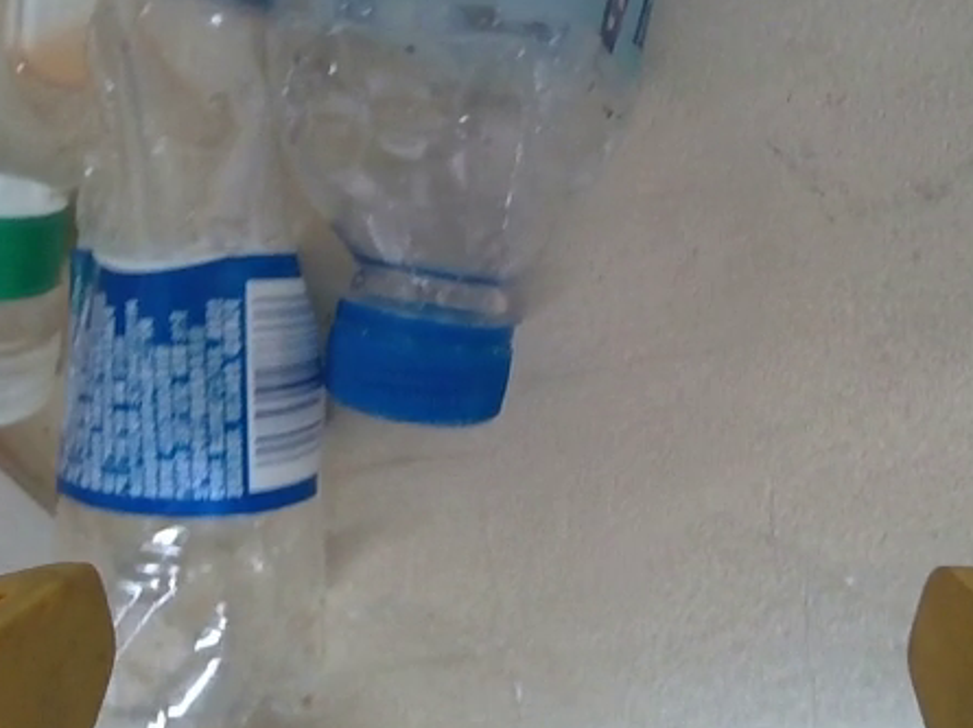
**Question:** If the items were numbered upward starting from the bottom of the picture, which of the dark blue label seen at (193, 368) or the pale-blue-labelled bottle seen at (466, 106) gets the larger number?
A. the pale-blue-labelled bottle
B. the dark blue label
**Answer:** A

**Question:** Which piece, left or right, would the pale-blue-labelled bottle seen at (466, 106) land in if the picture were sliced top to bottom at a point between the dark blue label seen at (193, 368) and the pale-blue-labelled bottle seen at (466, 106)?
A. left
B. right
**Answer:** B

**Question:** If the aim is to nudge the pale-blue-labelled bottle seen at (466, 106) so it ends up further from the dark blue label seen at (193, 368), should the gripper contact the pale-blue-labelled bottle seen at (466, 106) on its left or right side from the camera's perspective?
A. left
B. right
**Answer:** A

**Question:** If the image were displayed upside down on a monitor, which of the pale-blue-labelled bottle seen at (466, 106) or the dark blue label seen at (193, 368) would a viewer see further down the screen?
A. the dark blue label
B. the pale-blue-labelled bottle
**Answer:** B

